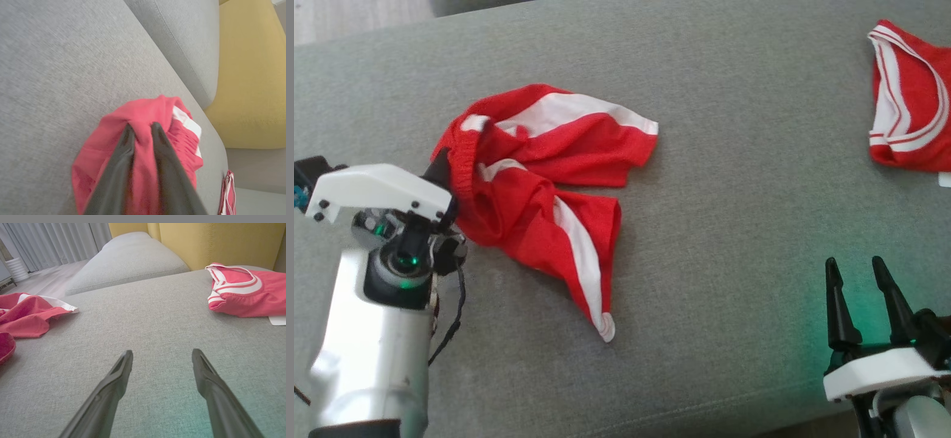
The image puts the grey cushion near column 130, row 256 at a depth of 78.4 centimetres.
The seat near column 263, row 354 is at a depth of 15.0 centimetres.
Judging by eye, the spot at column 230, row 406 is 5.8 centimetres from the camera.
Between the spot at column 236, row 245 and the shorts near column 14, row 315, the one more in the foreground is the shorts near column 14, row 315.
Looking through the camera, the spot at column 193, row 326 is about 20.3 centimetres away.
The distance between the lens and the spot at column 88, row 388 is 16.4 centimetres.
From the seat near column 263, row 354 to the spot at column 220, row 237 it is 50.4 centimetres.
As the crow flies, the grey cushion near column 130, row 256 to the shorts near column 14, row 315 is 63.3 centimetres.
